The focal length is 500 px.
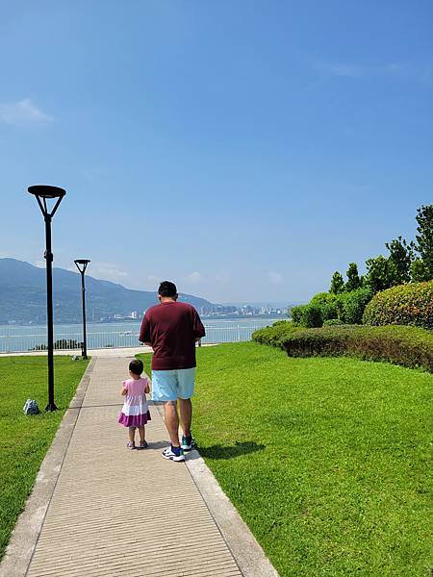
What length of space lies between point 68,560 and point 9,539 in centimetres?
58

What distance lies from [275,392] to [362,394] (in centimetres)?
135

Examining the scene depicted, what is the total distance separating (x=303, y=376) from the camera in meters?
8.47

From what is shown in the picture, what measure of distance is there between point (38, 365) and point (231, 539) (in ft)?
44.3

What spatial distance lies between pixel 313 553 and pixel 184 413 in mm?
2391

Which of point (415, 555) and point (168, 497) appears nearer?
point (415, 555)

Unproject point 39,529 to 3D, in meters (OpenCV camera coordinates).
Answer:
(-1.28, 1.75, 3.65)

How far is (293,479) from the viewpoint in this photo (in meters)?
4.48

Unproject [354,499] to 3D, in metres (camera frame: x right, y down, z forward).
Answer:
(1.11, 1.70, 4.04)

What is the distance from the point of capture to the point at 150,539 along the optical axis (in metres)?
3.47

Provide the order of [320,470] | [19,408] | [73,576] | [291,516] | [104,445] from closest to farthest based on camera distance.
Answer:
[73,576] < [291,516] < [320,470] < [104,445] < [19,408]

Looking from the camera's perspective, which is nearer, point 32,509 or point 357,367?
point 32,509

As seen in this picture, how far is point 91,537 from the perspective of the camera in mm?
3510

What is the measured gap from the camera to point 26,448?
5875mm

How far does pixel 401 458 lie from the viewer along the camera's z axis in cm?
484

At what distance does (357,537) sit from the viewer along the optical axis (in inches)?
136

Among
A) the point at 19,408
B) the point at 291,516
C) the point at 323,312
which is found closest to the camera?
the point at 291,516

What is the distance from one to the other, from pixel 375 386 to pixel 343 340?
3191 millimetres

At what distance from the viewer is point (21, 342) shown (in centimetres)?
2358

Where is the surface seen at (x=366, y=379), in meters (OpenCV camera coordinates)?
(2.28, 1.38, 7.65)

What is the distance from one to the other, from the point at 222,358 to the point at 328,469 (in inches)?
359

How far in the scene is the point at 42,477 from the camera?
15.8ft

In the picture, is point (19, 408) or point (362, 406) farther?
point (19, 408)
